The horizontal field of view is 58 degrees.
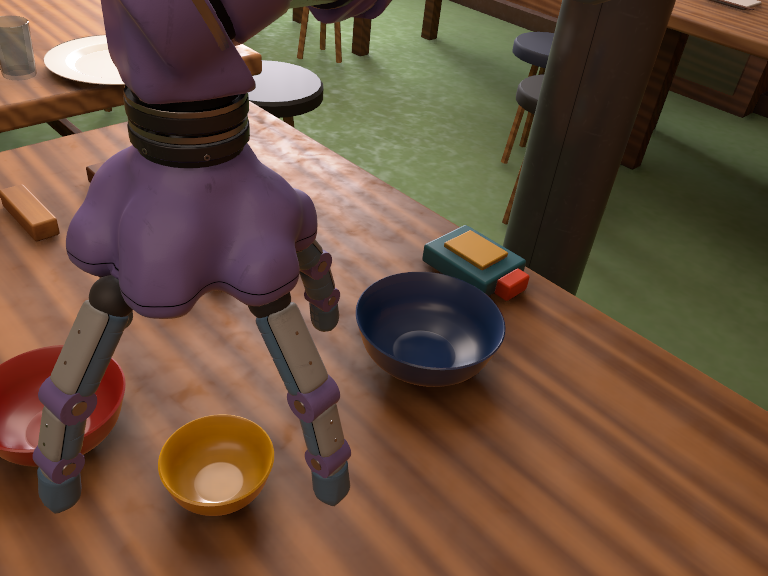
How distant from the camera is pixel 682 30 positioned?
2073mm

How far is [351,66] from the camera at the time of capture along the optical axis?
3.58 meters

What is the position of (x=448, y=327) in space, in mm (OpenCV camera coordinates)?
(69, 43, 739)

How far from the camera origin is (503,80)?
11.907 feet

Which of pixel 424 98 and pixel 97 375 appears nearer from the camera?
pixel 97 375

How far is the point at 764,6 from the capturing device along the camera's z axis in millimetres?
2261

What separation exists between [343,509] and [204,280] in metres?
0.29

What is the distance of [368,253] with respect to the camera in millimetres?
856

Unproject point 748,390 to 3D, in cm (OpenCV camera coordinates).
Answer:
(101.2, 28.5, 190.6)

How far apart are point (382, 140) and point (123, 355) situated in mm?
2366

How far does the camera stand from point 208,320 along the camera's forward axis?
730mm

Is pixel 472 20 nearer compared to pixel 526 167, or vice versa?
pixel 526 167

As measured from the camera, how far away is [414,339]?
0.73m

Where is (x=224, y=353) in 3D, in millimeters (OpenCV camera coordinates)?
(-161, 66, 693)

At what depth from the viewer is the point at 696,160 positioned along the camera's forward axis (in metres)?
3.07

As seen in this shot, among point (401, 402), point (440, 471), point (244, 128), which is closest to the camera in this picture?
point (244, 128)

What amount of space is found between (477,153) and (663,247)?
0.87 m

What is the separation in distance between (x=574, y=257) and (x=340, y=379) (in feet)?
2.01

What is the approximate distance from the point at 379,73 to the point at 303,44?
411mm

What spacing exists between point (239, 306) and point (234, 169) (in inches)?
16.60

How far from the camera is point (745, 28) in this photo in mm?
2021

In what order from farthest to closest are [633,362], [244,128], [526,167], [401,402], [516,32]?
1. [516,32]
2. [526,167]
3. [633,362]
4. [401,402]
5. [244,128]

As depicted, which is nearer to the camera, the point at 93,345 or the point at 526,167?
the point at 93,345
